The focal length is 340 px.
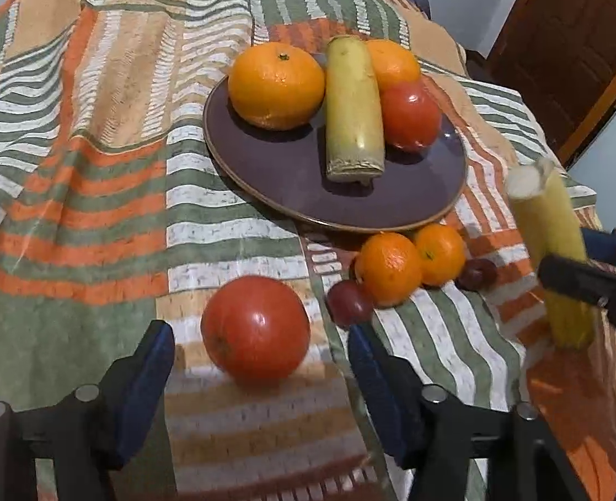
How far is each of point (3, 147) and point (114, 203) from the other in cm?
13.1

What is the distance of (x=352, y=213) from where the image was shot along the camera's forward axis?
7.60 inches

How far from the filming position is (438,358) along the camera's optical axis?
0.525ft

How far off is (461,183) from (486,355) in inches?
4.44

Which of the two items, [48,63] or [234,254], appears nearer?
[234,254]

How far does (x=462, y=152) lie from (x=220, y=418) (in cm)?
23.1

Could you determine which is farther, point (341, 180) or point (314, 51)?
point (314, 51)

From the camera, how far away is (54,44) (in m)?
0.224

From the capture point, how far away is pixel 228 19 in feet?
0.912

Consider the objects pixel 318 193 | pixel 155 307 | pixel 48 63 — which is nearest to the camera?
pixel 155 307

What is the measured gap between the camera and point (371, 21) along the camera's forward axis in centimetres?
34.3

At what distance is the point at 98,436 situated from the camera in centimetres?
5.7

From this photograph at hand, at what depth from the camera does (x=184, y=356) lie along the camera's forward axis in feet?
0.470

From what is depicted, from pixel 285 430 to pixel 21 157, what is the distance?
0.765 feet

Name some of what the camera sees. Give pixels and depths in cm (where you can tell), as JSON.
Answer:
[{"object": "striped patchwork cloth", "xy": [69, 215], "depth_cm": 16.0}, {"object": "wooden door", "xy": [593, 5]}, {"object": "loose red tomato", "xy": [256, 329], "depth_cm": 12.3}, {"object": "dark purple plate", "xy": [306, 193], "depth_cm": 19.8}]

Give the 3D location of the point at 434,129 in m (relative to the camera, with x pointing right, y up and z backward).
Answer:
(0.088, 0.080, -0.209)

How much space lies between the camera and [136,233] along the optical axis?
16.7 centimetres

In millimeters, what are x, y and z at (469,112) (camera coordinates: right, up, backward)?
(162, 131, -287)
